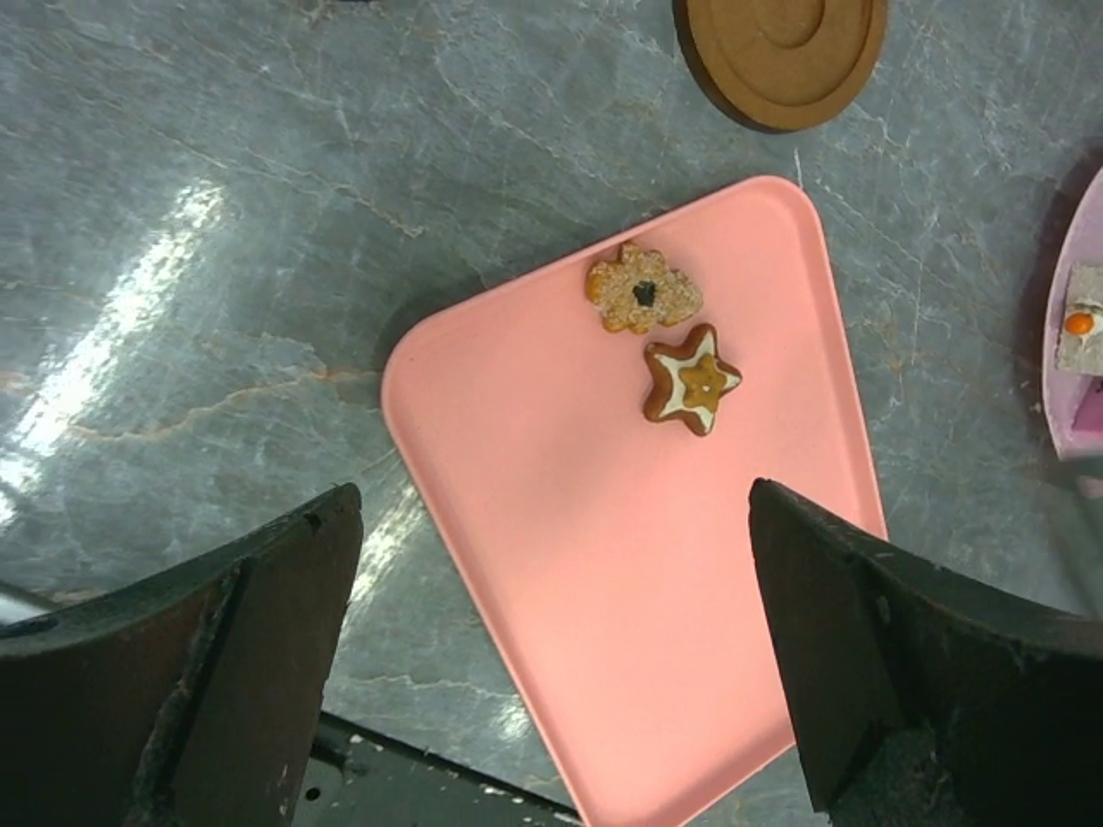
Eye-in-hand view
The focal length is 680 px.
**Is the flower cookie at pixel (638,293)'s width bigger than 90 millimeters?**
No

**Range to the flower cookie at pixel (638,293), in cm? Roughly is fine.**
29

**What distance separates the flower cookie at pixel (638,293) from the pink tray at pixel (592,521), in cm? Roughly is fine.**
11

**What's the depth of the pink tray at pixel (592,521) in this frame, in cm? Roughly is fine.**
32

